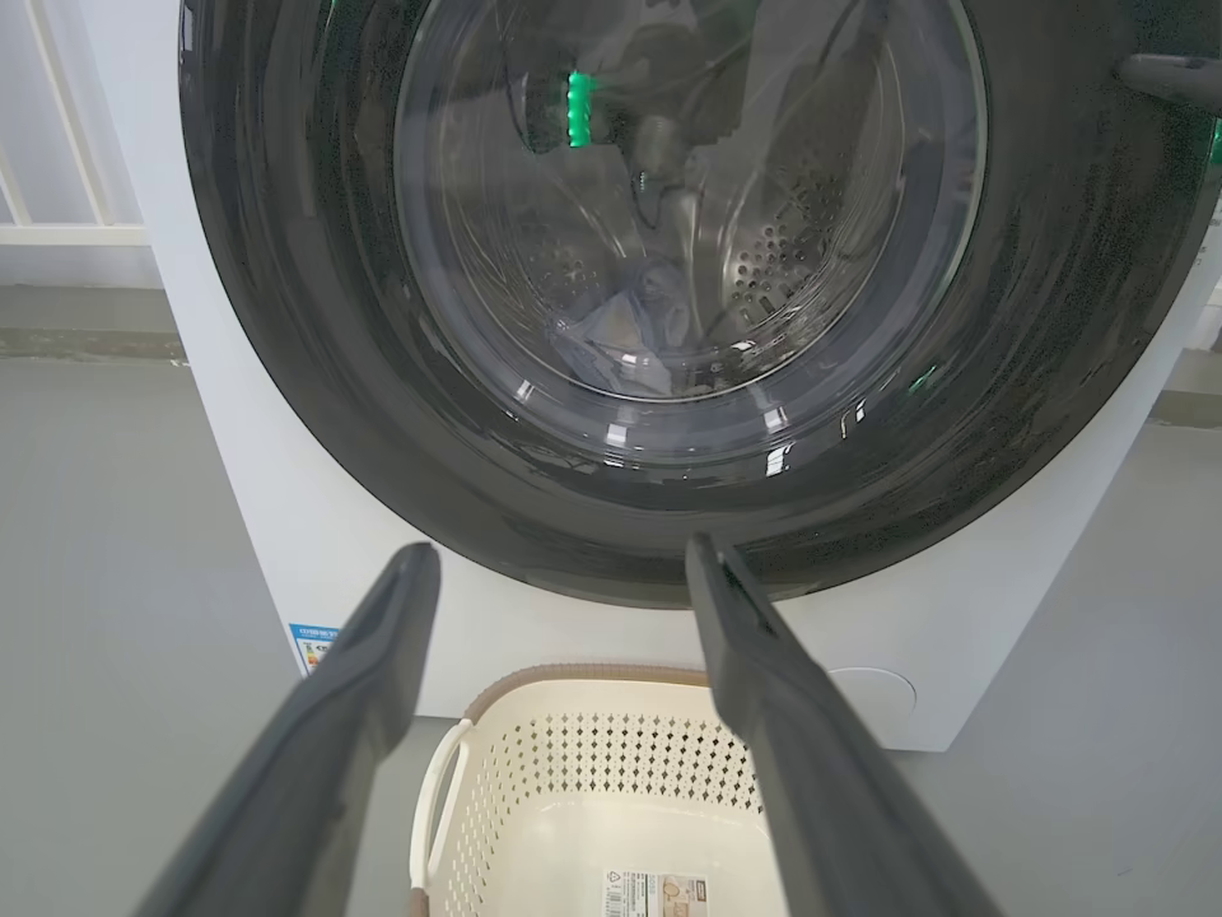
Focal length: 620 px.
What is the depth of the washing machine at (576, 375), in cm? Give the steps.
True size ≈ 55.9 cm
Opposite edges: (194, 375), (1166, 375)
Apparent size = 1166 - 194 = 972 px
Distance from the camera = focal length · true size / apparent size = 620 · 55.9 / 972 = 35.7 cm
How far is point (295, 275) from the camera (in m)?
0.31
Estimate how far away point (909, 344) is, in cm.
31.6
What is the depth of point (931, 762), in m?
0.53
